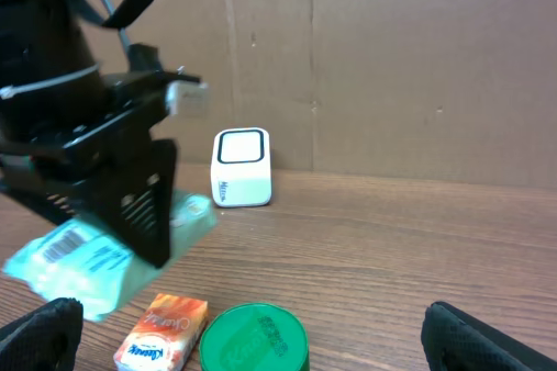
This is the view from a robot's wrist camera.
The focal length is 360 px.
Where should a highlight box go to cover the teal packet located at 75,263, left or right?
left

Which side edge of the frame is the barcode closest to: right or left?
left

